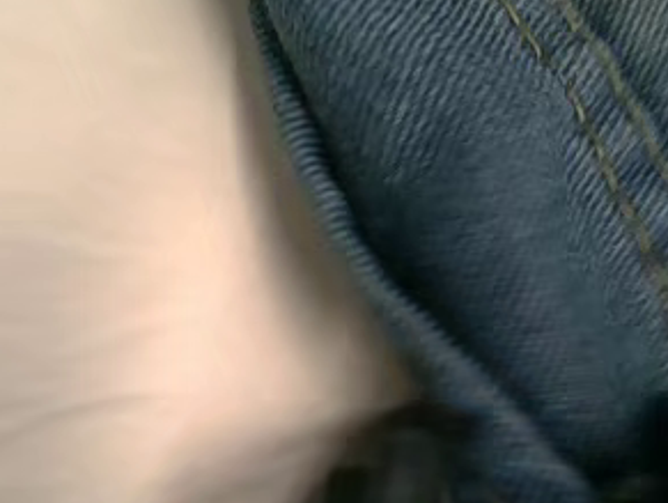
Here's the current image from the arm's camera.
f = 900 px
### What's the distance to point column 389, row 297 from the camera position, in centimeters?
Roughly 9.5 cm.

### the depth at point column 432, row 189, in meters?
Around 0.094 m.

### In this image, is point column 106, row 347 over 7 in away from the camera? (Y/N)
N

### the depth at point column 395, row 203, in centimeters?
Somewhere near 9.5 cm.

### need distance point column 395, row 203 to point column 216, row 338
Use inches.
0.9 in or so.

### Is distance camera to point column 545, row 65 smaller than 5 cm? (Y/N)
N

